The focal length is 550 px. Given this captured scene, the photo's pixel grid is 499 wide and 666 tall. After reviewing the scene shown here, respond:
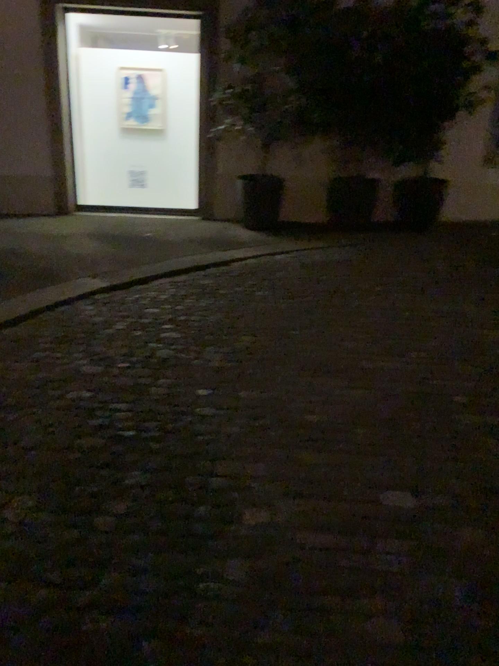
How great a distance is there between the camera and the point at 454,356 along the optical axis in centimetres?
316

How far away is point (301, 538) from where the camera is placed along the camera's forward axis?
1.83m

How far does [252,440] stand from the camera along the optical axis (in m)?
2.38

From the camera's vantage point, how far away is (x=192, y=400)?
2691mm

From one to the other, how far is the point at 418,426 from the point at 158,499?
120 centimetres

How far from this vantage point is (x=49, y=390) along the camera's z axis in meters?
2.77

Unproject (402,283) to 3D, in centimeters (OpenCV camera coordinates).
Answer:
(126, -34, 450)

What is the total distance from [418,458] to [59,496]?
1.41 meters

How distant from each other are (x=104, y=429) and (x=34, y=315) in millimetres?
1581

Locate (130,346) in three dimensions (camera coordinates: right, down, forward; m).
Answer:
(-0.70, 0.12, 3.28)

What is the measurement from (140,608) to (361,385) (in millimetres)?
1624

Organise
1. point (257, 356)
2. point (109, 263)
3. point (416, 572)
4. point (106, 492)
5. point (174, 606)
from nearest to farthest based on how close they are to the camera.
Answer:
point (174, 606), point (416, 572), point (106, 492), point (257, 356), point (109, 263)

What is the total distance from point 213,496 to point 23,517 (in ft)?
2.18

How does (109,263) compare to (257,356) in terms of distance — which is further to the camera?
(109,263)

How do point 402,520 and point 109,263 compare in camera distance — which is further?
point 109,263

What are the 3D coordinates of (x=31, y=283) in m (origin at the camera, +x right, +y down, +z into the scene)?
(-1.68, -0.32, 4.26)

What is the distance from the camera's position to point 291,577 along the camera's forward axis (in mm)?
1676

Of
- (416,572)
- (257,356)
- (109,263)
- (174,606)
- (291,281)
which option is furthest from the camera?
(109,263)

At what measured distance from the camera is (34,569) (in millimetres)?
1708

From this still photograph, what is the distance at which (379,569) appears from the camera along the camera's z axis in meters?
1.70

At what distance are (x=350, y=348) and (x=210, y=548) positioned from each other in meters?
1.75

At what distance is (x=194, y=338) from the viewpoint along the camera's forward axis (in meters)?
3.40
